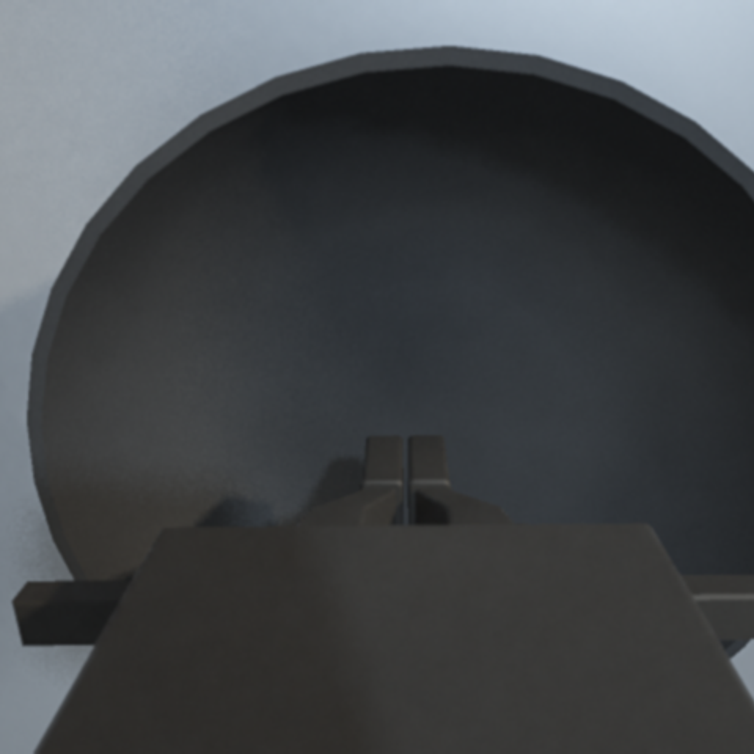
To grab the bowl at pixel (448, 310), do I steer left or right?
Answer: Should be right.
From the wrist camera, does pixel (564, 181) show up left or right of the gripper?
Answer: It's right for pixel (564, 181).
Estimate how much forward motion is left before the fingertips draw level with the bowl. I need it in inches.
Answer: Still 1.1in.
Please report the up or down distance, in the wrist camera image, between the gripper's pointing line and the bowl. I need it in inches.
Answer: Estimate: 1.1in up.
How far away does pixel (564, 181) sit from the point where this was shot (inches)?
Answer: Maybe 5.9in.
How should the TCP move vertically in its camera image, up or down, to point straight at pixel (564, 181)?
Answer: Shift up.
